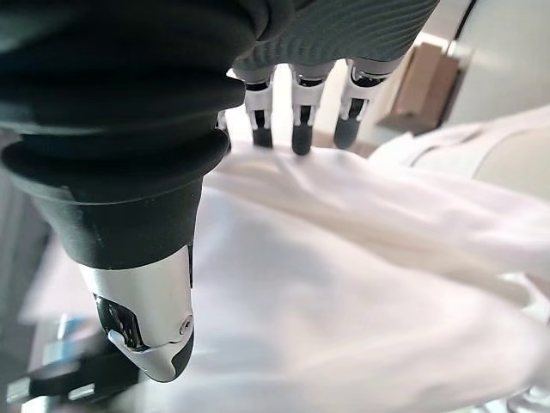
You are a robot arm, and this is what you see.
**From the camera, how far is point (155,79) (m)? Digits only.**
0.058

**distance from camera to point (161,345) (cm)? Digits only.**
13.0

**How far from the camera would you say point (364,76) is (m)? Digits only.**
0.161

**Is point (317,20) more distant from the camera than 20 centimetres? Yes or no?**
no

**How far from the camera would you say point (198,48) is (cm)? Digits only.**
5.9

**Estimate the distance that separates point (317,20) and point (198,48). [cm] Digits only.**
5.7

